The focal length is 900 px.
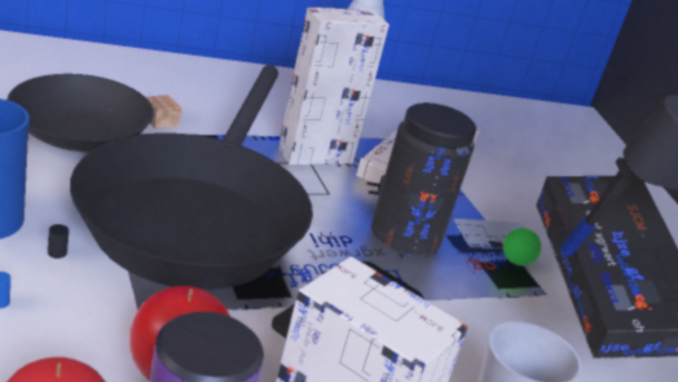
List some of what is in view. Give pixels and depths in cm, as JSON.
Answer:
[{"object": "cap", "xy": [57, 241], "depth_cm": 80.8}]

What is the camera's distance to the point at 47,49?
1190 millimetres

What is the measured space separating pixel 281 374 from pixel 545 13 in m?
0.88

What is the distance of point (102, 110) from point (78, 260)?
0.29 metres

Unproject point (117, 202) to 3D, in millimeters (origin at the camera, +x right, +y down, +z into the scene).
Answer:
(-227, 12, 908)

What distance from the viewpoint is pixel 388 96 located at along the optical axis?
4.260 ft

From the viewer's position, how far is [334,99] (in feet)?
3.40

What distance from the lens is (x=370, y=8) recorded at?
108.0 centimetres

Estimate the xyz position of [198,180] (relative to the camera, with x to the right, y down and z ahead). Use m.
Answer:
(-0.154, -0.011, 0.980)

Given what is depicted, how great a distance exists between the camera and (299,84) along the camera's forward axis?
3.373 ft

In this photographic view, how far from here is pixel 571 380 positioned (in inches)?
26.76

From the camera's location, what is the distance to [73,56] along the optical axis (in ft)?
3.90

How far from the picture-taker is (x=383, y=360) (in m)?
0.57
